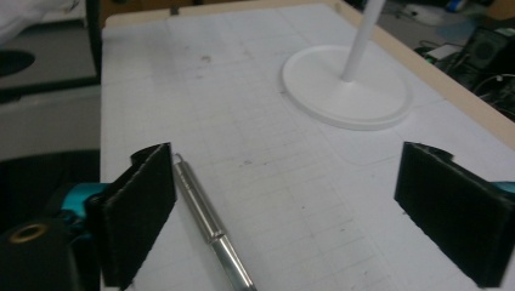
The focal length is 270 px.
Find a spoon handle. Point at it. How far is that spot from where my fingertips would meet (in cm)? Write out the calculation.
Where the fingertips would meet: pixel (278, 160), depth ≈ 11.2 cm
Spoon handle: pixel (209, 221), depth ≈ 25.4 cm
Forward = object depth - fingertip depth = 25.4 - 11.2 = 14.2 cm
Right of the fingertips ≈ -5.5 cm
Down from the fingertips ≈ 6.7 cm
Total distance = √(forward² + right² + down²) = √(14.2² + (-5.5)² + 6.7²) = 16.6 cm
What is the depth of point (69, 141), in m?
1.139
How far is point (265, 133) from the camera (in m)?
0.347
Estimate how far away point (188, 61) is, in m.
0.456
